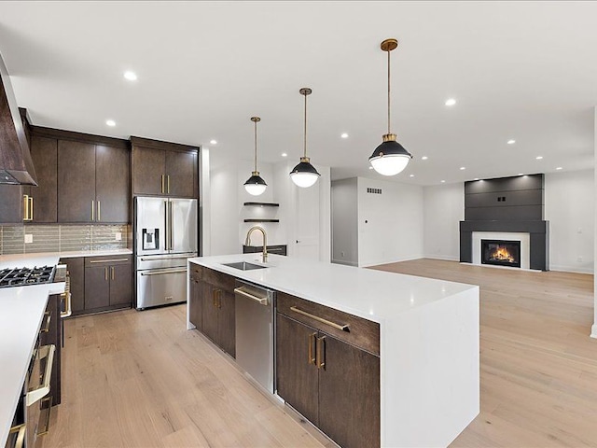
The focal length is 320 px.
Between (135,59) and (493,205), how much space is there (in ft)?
31.0

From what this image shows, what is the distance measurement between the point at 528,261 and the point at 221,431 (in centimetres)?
917

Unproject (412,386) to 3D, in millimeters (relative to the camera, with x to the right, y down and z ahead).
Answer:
(568, 809, 1574)

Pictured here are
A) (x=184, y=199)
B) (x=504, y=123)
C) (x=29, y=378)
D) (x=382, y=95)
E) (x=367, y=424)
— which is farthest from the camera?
(x=184, y=199)

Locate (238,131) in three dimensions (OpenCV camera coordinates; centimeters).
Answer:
(-83, -128, 438)

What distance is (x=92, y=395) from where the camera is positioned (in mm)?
2410

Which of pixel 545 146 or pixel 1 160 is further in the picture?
pixel 545 146

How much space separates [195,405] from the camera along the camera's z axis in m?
2.28

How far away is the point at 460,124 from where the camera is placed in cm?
408

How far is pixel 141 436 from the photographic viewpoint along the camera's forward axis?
1952mm

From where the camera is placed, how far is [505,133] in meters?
4.52

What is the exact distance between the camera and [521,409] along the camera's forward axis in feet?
7.23

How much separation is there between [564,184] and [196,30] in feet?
31.1

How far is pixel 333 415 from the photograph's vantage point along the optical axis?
1770 mm

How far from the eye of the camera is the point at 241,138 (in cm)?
477

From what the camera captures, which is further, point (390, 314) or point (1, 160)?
point (1, 160)

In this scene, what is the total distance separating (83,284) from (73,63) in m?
2.99

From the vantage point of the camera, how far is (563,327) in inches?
151

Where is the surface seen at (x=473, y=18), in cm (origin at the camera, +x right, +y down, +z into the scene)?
(107, -126, 194)

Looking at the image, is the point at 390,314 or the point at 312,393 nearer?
the point at 390,314

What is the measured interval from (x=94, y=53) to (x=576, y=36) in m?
3.41

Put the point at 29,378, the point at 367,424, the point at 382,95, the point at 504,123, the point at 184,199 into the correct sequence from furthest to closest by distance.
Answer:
1. the point at 184,199
2. the point at 504,123
3. the point at 382,95
4. the point at 367,424
5. the point at 29,378

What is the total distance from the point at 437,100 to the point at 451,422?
9.38 ft
